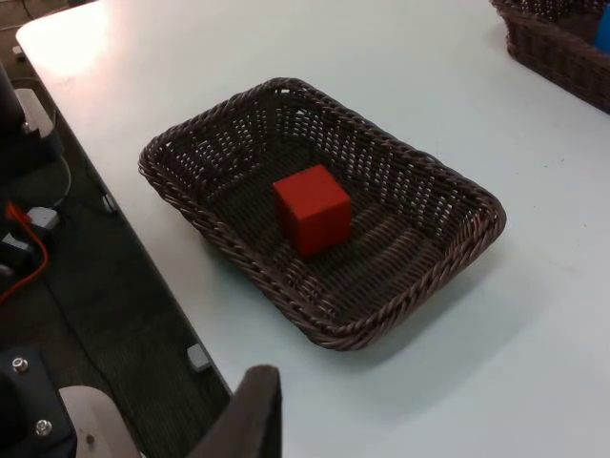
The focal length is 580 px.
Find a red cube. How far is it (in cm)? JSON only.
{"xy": [315, 205], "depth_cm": 47.2}
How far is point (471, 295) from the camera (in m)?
0.481
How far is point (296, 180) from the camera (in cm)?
49.3
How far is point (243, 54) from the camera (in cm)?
75.2
